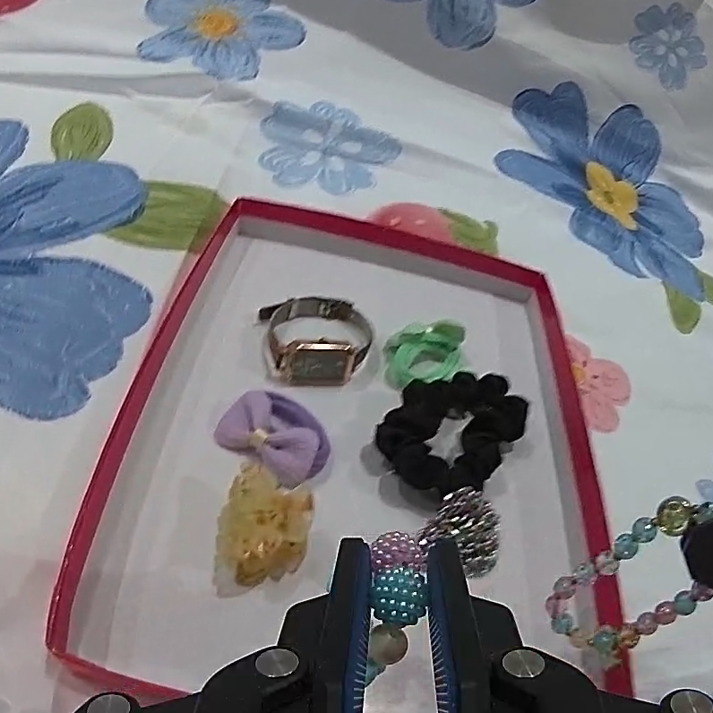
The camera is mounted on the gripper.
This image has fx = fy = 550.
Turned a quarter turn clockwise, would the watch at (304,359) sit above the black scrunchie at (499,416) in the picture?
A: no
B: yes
B: yes
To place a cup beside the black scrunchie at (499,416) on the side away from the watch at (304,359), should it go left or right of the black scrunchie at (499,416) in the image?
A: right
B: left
A: right
